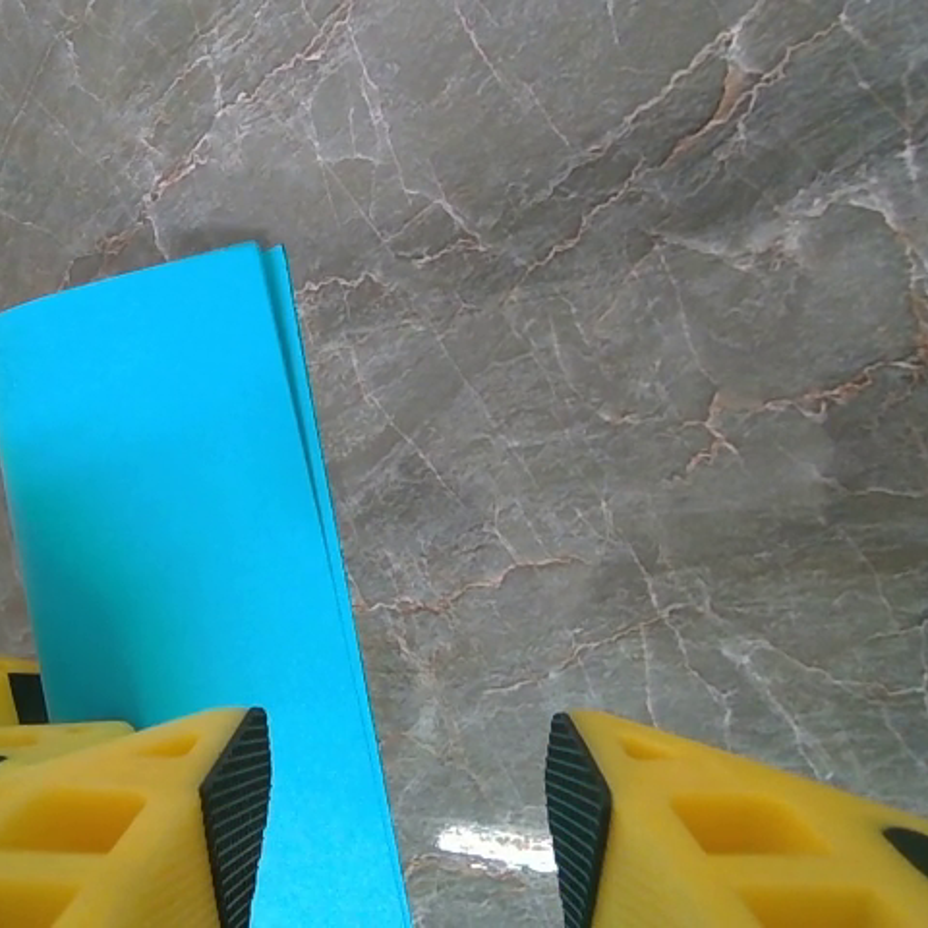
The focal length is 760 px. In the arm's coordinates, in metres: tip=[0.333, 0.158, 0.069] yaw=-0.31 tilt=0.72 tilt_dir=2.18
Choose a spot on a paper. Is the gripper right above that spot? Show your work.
Paper: at (151, 397)
Going straight down, the gripper lands at: (576, 639)
Offset right in the picture ~ -0.093 m
Offset up in the picture ~ 0.046 m
Picture right, in the arm's axes = (cos(yaw), sin(yaw)) = (cos(-0.31), sin(-0.31)) = (0.952, -0.305)
Picture up, in the arm's axes = (-sin(yaw), cos(yaw)) = (0.305, 0.952)
Move = offset right * picture right + offset up * picture up = -0.093 * (0.952, -0.305) + 0.046 * (0.305, 0.952) = (-0.075, 0.072) m
New position = tip + move = (0.333, 0.158) + (-0.075, 0.072) = (0.258, 0.230) m
Distance to move = sqrt((-0.075)**2 + 0.072**2) = 0.104 m
Lined up (within 0.02 m)? 0.104 >= 0.02, so no
